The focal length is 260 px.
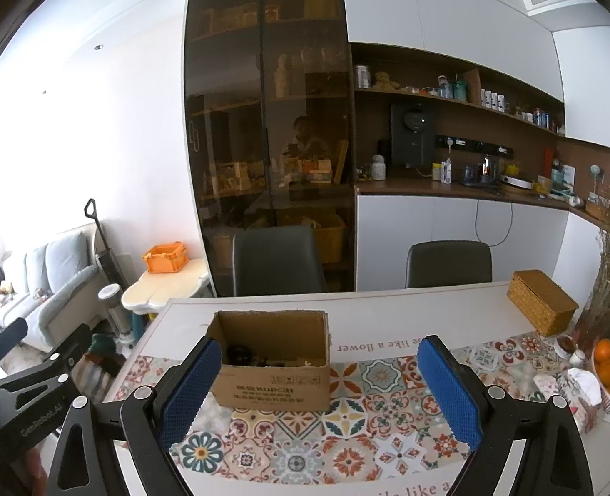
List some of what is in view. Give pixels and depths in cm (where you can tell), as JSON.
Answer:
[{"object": "woven basket box", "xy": [541, 302]}, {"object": "white table", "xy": [420, 310], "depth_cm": 69.5}, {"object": "open cardboard box", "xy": [274, 364]}]

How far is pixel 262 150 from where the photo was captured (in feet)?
4.000

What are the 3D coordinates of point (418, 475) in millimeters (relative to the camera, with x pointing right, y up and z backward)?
(185, -377, -268)

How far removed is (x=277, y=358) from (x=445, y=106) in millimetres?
1658

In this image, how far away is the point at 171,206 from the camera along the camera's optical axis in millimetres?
1659

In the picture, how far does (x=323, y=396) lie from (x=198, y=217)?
46.83 inches

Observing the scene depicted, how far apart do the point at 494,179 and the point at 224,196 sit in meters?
1.565

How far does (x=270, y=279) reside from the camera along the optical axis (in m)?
1.118

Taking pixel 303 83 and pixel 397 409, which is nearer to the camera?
pixel 397 409

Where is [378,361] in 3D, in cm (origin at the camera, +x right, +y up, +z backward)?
(17.0, -26.3, -54.1)

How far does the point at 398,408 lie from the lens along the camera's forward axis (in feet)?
1.348

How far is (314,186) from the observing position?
1303 millimetres

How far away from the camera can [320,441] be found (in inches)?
14.44

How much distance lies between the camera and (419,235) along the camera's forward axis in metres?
1.183

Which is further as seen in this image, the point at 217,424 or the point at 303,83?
the point at 303,83

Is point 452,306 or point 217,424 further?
point 452,306

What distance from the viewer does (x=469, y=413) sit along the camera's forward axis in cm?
6.0

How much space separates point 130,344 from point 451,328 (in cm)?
193.3
